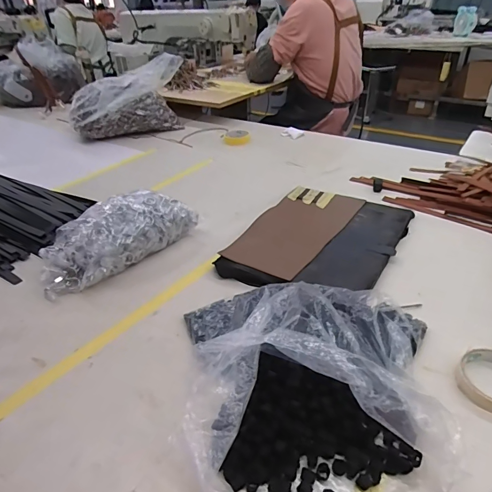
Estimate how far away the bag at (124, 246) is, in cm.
67.7
